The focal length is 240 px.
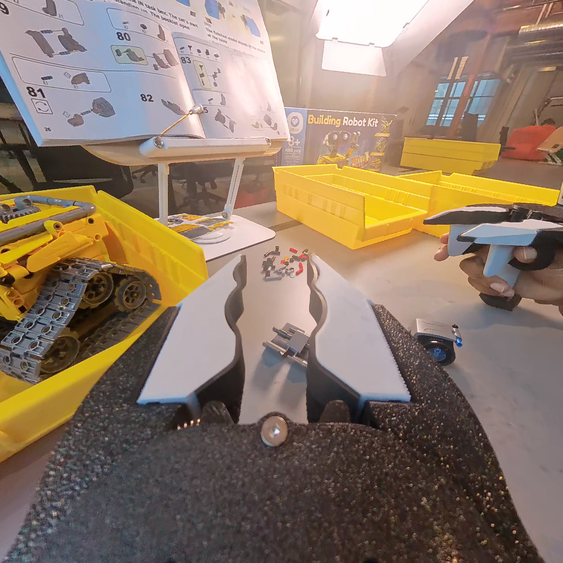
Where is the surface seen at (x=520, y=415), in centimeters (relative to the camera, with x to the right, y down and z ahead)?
(20.0, 11.2, 19.8)

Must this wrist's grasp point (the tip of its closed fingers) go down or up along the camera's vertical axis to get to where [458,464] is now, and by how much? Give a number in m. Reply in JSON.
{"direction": "down", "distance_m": 0.053}

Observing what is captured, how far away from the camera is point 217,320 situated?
0.283 feet

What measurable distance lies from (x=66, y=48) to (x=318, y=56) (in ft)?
1.88

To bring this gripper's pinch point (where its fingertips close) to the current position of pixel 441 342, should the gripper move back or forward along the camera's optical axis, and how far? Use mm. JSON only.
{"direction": "forward", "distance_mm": 69}

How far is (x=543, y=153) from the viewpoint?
7.563ft

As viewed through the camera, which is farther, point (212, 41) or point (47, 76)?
point (212, 41)

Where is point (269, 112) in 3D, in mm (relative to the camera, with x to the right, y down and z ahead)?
(-21, -301, 420)

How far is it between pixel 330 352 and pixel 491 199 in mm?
515

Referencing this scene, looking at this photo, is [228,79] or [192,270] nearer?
[192,270]

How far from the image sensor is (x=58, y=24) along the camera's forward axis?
8.79 inches

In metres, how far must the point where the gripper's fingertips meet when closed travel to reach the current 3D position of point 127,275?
0.19

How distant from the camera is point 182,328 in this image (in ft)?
0.27

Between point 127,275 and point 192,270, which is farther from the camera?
point 127,275

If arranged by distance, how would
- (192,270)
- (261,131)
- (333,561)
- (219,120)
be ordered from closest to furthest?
(333,561) → (192,270) → (219,120) → (261,131)

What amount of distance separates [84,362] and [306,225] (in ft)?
1.52

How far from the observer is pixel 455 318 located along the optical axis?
0.30m

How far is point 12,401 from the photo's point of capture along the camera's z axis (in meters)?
0.14

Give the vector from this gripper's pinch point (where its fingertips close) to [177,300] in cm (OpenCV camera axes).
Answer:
(-11.1, 3.5, 10.0)

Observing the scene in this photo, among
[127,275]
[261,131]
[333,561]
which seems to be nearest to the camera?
[333,561]

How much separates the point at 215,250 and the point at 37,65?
26.5cm

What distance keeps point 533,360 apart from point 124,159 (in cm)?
49.8

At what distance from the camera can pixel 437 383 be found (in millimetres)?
66

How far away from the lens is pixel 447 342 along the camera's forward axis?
0.729 ft

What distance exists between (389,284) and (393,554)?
34.9 centimetres

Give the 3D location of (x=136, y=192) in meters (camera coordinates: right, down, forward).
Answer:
(-1.911, -1.169, 3.113)

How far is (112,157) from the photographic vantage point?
0.26m
